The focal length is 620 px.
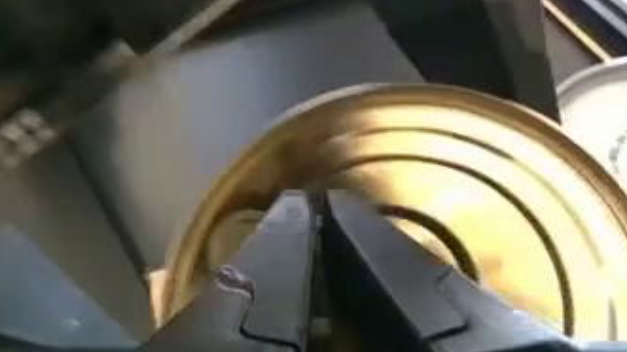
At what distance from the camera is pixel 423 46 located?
13.8 centimetres

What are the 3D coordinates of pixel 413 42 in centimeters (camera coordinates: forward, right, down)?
(13.9, 2.2, -3.0)

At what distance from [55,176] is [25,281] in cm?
26.0

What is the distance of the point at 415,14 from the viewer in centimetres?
13.2

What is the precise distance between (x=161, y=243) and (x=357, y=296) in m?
0.248

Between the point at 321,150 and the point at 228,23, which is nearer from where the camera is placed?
the point at 321,150

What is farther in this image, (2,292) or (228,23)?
(228,23)

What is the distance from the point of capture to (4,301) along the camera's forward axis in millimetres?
101

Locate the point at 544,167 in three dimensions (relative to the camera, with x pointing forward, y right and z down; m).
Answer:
(0.123, 0.044, -0.002)

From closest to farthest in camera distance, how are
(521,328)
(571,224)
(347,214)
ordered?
(521,328)
(347,214)
(571,224)

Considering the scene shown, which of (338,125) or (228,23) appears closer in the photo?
(338,125)

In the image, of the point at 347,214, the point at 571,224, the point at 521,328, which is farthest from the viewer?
the point at 571,224

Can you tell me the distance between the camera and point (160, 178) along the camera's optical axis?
0.344m

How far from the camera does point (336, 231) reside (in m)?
0.091

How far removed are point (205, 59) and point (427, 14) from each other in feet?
0.988

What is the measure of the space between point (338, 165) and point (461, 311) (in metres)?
0.061

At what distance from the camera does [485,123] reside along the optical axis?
12.6cm

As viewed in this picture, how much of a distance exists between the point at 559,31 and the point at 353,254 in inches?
13.78

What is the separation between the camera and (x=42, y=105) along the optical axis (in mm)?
95

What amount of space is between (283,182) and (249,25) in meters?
0.329

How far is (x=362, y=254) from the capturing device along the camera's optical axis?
80mm

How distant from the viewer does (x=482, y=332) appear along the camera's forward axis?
0.064 metres

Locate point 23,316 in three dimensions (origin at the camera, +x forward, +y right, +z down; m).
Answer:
(0.101, -0.048, 0.023)
